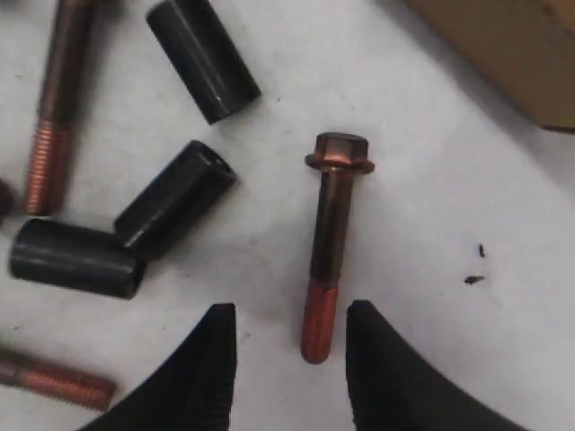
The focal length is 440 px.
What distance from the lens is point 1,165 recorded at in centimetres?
17.0

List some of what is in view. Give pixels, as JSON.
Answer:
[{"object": "white-covered desk", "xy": [467, 360]}, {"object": "copper-coloured flanged metal bolt", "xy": [333, 224]}, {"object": "short black cylindrical sleeve", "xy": [175, 198]}]

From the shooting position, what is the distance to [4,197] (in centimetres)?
17.0
